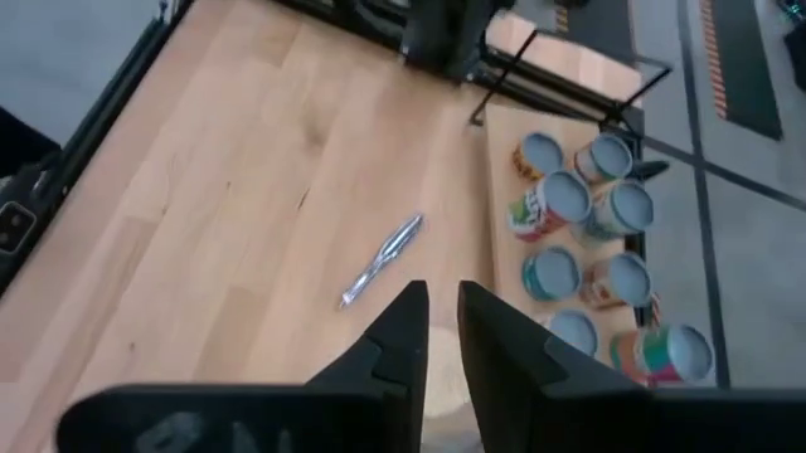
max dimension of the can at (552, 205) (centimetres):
9.9
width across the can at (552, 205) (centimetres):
5.6
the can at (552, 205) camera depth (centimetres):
45.3
